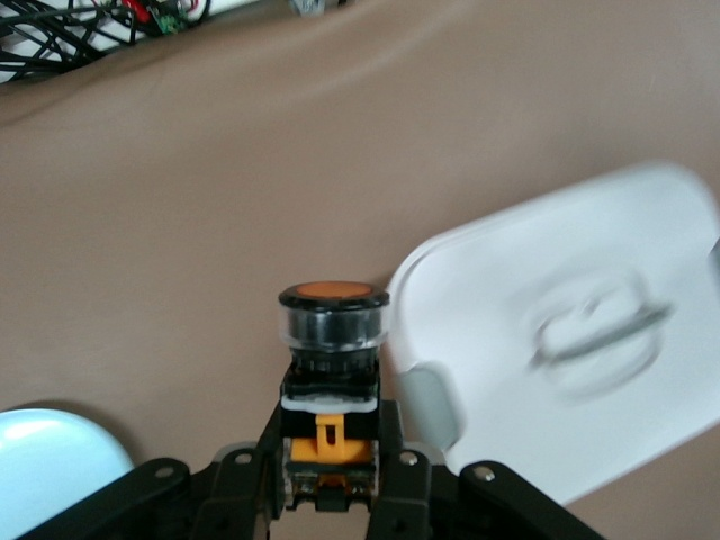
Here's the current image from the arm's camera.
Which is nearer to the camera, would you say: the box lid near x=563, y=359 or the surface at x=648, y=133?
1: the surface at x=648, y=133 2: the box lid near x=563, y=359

2: the box lid near x=563, y=359

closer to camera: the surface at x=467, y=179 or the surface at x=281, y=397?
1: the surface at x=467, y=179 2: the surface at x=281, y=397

2: the surface at x=281, y=397

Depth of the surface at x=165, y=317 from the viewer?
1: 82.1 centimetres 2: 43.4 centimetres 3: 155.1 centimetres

2: 43.4 centimetres

